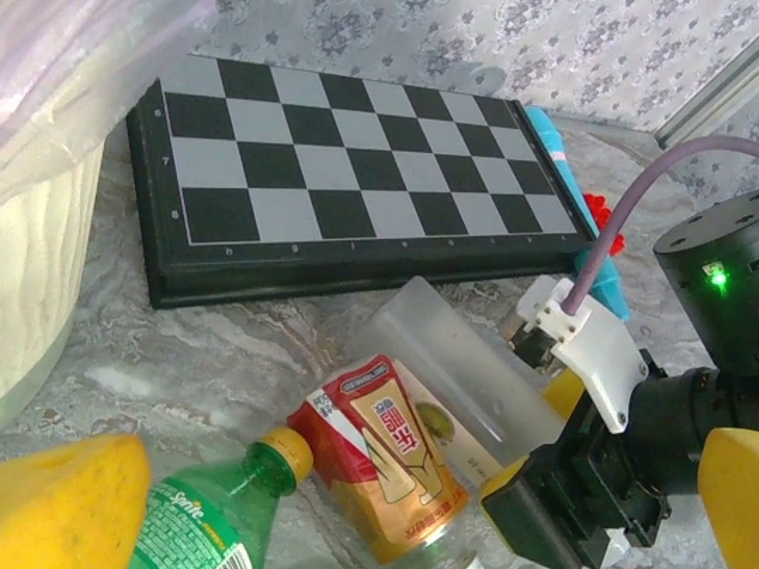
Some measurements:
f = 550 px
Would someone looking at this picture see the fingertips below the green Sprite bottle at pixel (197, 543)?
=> no
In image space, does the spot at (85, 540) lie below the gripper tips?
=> yes
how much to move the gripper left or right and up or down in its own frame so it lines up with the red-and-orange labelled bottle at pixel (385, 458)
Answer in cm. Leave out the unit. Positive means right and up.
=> [-1.6, -13.6]
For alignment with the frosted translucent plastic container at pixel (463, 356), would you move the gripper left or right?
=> right
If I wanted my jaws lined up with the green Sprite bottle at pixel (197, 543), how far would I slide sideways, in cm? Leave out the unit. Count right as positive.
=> -8.7
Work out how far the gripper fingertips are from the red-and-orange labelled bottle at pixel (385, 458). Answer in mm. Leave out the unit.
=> 191
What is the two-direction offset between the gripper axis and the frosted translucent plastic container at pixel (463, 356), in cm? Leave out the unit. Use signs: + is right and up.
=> [2.6, -12.3]
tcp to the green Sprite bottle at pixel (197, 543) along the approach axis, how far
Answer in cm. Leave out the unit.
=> 7.5
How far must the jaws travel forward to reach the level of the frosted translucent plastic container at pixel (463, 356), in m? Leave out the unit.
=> 0.202
